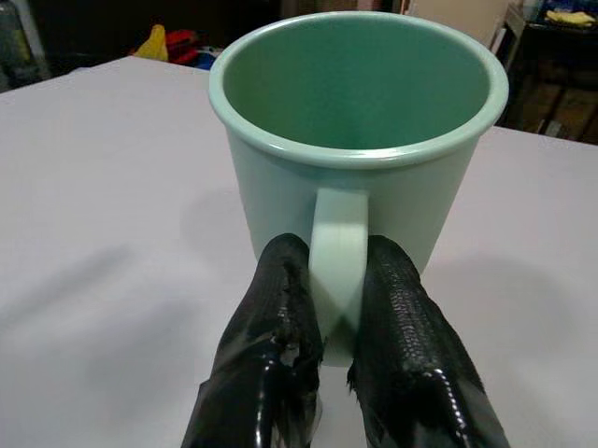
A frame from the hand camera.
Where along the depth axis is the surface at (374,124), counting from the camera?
~0.161 metres.
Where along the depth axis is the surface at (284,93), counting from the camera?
~0.146 metres.
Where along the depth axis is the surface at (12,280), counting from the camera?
~0.235 metres.
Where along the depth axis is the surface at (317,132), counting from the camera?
~0.165 metres.
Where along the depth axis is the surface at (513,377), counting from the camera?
~0.192 metres.
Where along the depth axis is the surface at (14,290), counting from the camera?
~0.229 metres.
